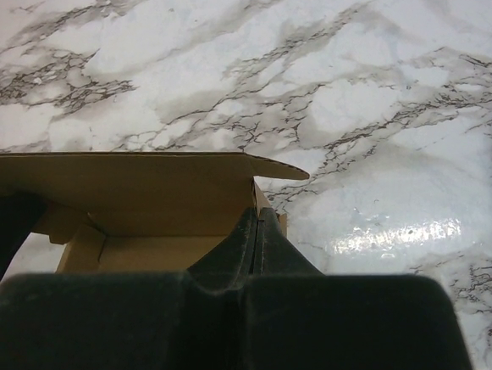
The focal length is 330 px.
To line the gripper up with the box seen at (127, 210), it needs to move 7.5 centimeters to the left.
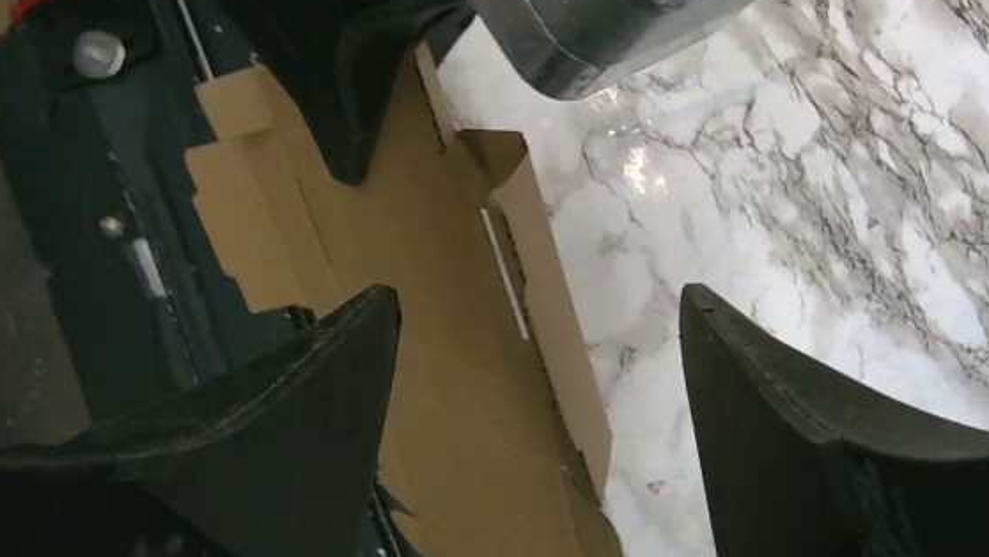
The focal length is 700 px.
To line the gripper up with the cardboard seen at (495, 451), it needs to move 1.6 centimeters to the left.
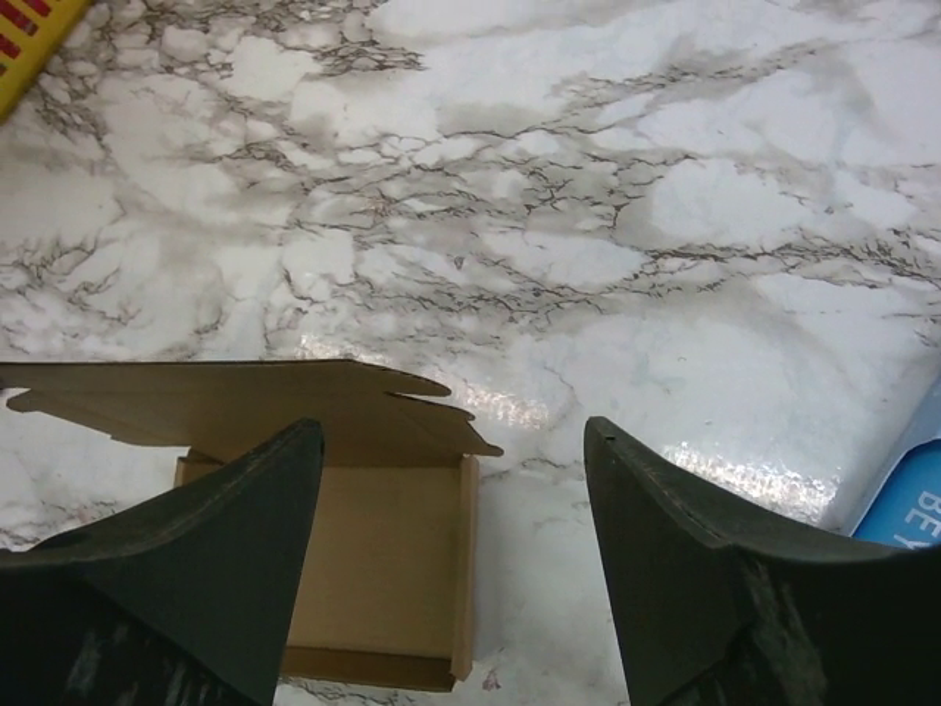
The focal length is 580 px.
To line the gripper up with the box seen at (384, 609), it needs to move 3.2 centimeters to the left.
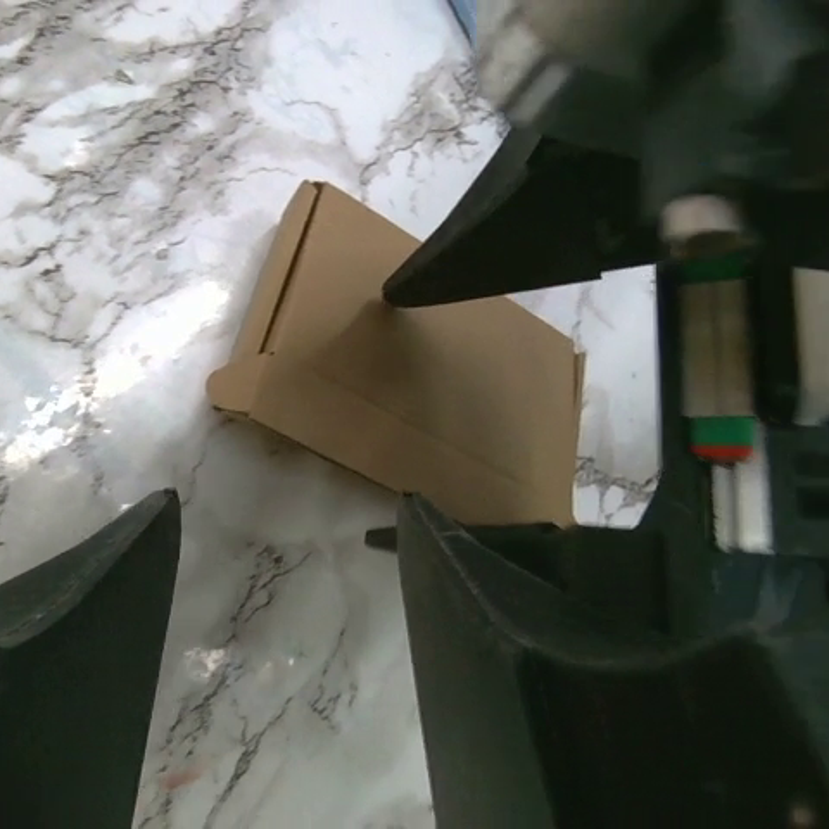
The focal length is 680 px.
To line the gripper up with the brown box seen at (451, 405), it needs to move 5.1 centimeters to the right.
